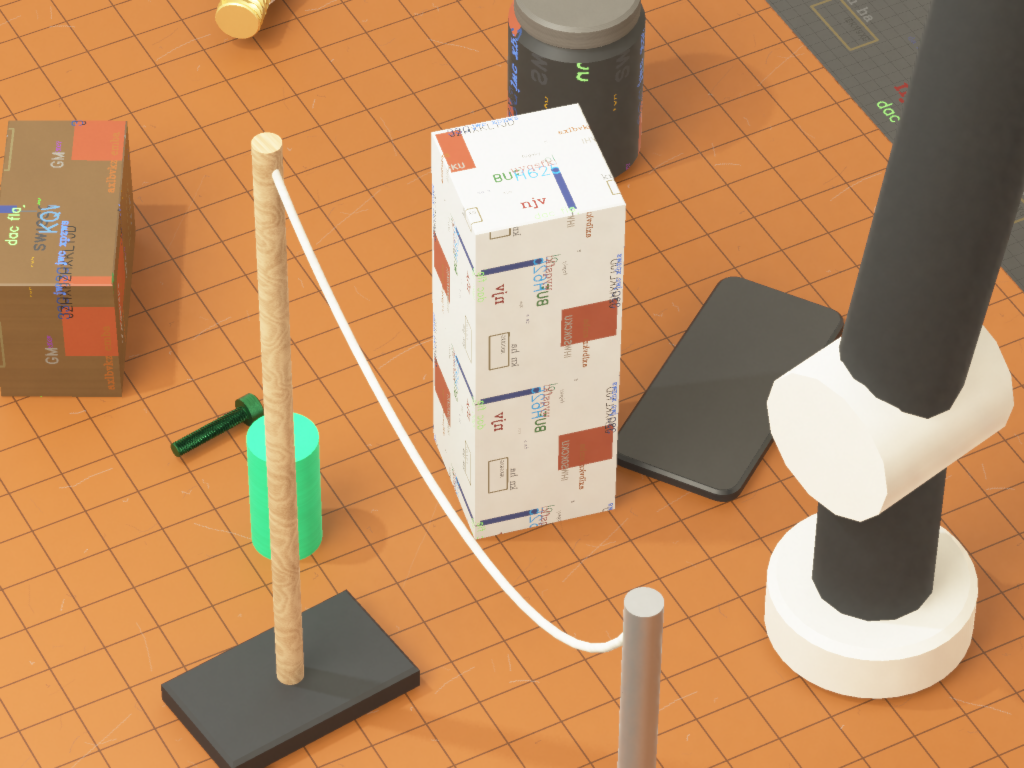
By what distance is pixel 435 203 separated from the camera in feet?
6.606

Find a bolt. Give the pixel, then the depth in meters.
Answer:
[220, 425], 2.127 meters

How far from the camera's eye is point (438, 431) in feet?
6.955

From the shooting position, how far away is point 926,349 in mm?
1867

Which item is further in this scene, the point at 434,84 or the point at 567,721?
the point at 434,84

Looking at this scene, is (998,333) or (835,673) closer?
(835,673)

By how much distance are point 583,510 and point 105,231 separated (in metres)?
0.274

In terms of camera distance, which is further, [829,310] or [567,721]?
[829,310]

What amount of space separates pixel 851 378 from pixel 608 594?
0.715 ft

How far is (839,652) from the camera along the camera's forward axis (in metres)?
1.997

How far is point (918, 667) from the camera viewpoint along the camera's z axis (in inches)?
78.89

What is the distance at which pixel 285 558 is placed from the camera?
194.0 centimetres

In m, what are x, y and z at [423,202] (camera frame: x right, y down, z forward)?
(-0.047, -0.095, 2.256)

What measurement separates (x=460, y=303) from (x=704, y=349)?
205mm

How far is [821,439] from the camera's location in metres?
1.924

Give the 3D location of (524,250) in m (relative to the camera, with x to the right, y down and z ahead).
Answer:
(0.006, -0.061, 1.958)

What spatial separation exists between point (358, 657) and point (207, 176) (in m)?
0.359

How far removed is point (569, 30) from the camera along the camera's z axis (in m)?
2.184
